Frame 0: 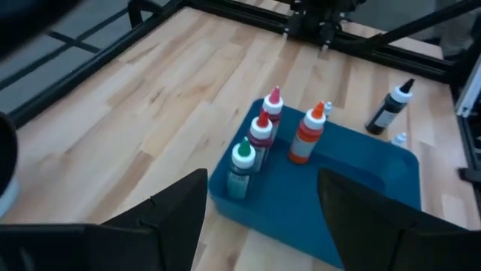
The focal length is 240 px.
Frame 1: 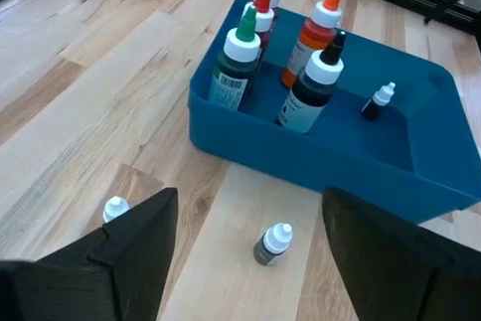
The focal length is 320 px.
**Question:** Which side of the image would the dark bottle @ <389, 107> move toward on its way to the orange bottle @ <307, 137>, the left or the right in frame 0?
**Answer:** left

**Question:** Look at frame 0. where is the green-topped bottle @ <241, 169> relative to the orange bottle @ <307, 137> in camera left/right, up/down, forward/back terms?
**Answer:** left by 3.7 in / down by 1.5 in / back by 2.2 in

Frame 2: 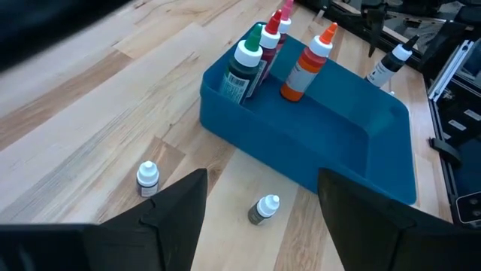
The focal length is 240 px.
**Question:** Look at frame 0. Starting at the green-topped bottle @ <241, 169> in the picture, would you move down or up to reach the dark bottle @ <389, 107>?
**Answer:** up

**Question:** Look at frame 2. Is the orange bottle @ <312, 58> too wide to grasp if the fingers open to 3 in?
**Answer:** no

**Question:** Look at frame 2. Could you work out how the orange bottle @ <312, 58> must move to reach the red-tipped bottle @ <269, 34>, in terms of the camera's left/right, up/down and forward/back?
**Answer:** left by 2.4 in / up by 0.6 in / back by 1.6 in

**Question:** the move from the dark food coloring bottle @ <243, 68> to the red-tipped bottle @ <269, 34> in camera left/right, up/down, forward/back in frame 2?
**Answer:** right by 1.2 in / up by 1.8 in / forward by 0.9 in

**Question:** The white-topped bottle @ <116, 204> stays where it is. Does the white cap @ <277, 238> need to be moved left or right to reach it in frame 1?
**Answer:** left

